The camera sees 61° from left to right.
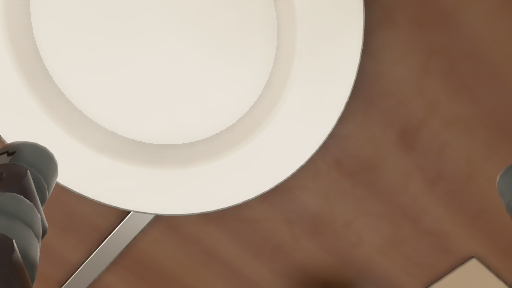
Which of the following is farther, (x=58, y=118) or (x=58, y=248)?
(x=58, y=248)

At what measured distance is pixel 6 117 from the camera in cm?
29.2

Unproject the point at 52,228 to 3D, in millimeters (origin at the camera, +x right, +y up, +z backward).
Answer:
(-168, -70, -356)

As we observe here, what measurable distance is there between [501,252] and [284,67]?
234mm

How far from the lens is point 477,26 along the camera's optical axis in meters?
0.269

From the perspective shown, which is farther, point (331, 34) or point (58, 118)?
point (58, 118)

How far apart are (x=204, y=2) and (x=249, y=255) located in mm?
204

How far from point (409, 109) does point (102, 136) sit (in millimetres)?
215

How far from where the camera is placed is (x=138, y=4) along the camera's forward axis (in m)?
0.268

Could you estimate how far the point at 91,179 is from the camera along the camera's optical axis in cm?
31.1

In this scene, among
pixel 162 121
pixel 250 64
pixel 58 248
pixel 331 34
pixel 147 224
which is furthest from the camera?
pixel 58 248

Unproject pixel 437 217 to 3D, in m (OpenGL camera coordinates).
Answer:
(0.140, -0.057, -0.333)

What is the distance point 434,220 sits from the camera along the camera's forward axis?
33.4 centimetres

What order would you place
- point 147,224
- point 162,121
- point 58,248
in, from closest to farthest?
point 162,121
point 147,224
point 58,248

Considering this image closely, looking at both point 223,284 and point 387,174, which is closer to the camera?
point 387,174

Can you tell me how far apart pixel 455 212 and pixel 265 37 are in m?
0.198

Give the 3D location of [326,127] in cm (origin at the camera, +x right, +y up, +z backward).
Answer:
(4.6, 1.1, -28.3)

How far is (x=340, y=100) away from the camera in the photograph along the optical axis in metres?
0.274

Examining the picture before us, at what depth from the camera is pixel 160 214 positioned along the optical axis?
319mm

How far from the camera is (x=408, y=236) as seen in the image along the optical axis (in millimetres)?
342

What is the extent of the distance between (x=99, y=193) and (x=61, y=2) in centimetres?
13.3

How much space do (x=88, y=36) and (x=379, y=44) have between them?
0.615 feet

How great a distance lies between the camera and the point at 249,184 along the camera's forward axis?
1.004ft
